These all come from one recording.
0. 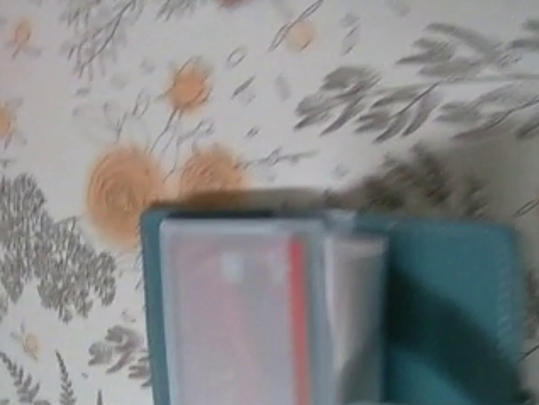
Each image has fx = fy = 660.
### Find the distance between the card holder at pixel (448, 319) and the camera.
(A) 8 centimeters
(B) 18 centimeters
B

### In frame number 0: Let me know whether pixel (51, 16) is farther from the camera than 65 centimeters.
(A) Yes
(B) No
B

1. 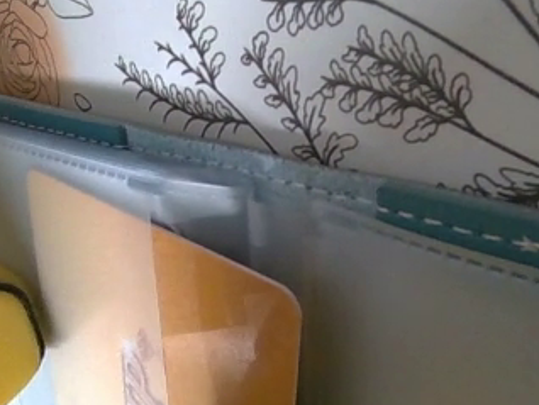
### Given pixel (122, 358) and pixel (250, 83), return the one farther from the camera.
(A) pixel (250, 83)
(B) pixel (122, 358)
B

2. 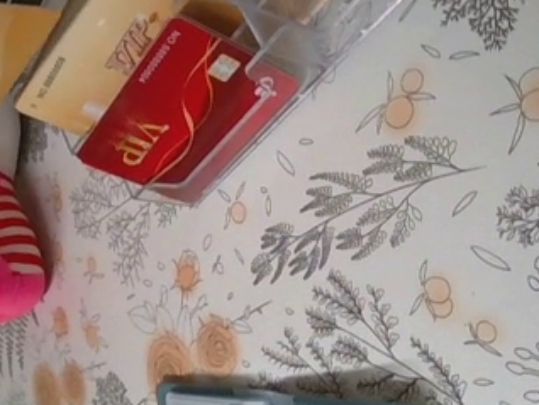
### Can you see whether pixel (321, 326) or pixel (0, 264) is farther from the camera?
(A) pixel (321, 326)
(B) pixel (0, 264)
B

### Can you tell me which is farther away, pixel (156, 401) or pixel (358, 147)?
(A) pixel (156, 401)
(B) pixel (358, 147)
A

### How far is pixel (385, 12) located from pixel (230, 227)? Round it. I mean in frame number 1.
3 centimeters

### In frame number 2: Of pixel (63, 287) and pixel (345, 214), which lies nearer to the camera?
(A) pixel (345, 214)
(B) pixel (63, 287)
A

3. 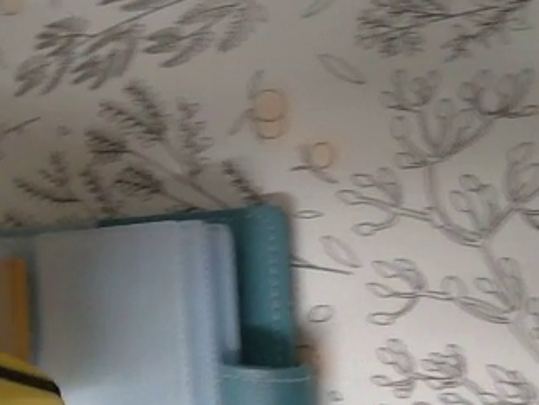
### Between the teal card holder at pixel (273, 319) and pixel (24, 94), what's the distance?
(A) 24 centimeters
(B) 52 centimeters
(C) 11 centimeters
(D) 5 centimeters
C

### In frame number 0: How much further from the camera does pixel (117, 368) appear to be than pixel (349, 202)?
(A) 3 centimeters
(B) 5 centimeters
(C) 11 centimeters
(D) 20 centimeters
B

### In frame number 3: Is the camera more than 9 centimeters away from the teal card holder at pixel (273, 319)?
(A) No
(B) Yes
B

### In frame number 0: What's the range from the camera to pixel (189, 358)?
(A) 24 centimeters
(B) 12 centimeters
A

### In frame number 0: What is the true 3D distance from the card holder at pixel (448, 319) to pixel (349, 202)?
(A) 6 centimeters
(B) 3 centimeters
A

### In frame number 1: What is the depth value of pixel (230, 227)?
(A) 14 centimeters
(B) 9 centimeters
B

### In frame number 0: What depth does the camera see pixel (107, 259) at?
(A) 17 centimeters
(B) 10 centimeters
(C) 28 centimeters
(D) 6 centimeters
C

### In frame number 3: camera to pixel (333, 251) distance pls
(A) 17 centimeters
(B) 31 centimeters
A

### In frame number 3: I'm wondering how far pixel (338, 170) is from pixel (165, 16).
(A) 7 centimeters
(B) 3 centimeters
A

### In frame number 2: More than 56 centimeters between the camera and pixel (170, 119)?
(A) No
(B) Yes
A

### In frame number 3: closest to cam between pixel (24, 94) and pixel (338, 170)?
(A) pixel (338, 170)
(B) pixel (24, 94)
A

